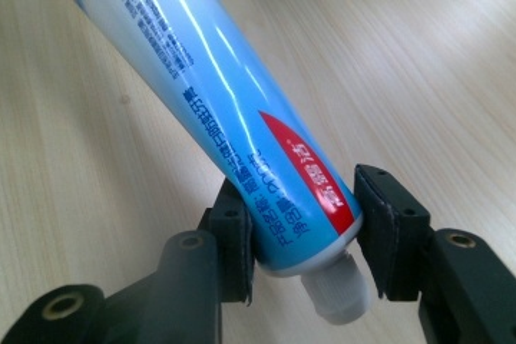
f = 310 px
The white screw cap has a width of 1.5 cm.
